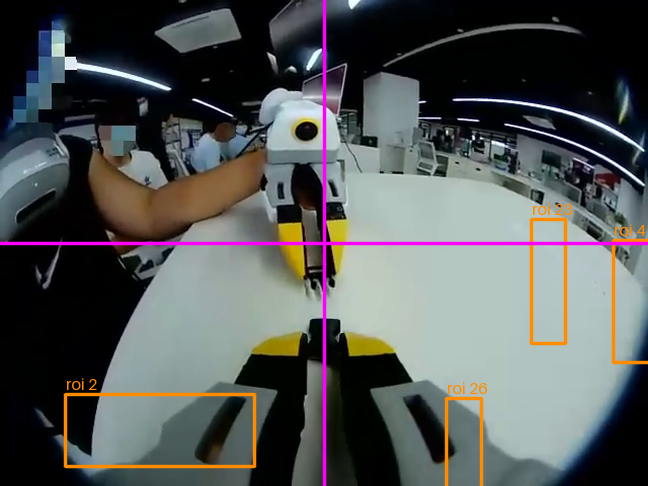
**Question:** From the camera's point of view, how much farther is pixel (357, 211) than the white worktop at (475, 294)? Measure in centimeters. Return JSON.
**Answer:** {"estimate_cm": 18.6}

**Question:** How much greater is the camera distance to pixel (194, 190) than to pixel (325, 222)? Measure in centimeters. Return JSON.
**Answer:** {"estimate_cm": 8.8}

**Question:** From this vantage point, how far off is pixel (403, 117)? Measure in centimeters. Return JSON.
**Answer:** {"estimate_cm": 404.2}

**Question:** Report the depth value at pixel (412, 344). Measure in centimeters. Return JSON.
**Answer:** {"estimate_cm": 12.8}

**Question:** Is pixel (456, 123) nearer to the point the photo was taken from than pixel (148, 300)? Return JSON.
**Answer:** {"estimate": false}

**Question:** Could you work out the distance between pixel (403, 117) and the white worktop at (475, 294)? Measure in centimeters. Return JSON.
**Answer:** {"estimate_cm": 511.1}

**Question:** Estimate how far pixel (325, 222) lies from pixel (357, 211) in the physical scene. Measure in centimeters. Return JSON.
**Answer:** {"estimate_cm": 17.4}

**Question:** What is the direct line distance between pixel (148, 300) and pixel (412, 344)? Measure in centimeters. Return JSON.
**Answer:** {"estimate_cm": 23.0}

